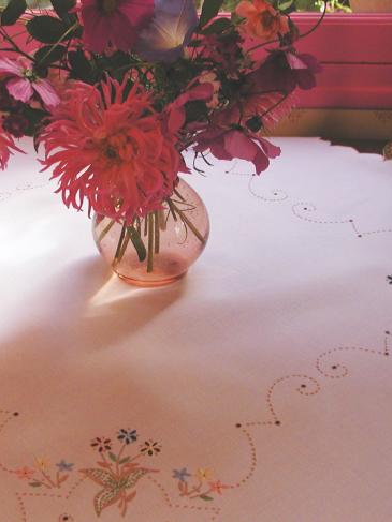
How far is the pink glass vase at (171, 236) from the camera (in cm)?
107.6
